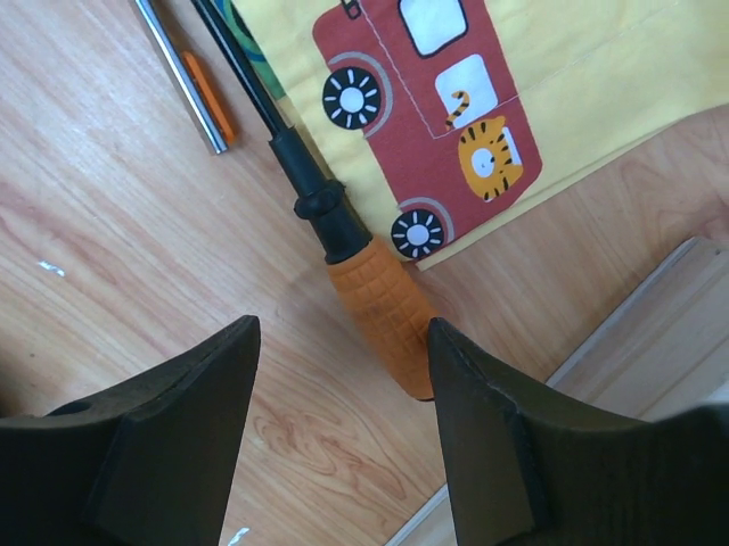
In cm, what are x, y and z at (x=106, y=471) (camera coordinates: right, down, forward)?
(-3.5, 2.8, 6.0)

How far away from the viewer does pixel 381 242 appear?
0.149m

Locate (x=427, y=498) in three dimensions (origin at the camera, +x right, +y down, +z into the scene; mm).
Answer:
(32, 110, 212)

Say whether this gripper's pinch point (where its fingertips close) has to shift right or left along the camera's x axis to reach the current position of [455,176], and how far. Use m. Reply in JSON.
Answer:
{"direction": "right", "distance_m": 0.038}

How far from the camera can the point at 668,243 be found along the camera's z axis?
0.166 meters

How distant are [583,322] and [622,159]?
0.212ft

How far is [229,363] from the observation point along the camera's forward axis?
0.116 meters

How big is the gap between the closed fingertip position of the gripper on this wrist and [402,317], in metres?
0.021

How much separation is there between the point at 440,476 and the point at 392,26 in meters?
0.187

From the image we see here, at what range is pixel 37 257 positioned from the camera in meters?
0.159

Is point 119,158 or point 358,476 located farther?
point 358,476

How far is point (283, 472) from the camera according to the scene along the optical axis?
0.202 meters

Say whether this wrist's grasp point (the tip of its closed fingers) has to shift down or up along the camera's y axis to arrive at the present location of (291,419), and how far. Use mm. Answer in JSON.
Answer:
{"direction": "down", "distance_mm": 45}

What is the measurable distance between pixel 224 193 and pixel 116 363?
0.086m

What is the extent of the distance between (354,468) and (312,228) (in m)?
0.116

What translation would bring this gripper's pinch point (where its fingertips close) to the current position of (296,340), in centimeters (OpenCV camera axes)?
(-1.9, 0.9, 2.7)

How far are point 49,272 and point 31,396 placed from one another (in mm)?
59

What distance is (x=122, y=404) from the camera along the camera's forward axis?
0.076 meters

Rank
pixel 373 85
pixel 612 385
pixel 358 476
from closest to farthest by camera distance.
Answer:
pixel 373 85, pixel 612 385, pixel 358 476

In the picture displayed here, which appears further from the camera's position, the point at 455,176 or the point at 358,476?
the point at 358,476

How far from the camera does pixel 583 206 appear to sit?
0.159 m

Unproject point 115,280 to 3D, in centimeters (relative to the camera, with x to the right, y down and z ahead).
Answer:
(-9.1, 0.4, 16.4)

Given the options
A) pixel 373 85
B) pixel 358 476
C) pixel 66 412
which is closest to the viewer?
pixel 66 412

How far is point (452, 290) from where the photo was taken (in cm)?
17.0

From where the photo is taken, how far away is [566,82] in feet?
0.451

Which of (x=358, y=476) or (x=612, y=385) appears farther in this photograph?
(x=358, y=476)
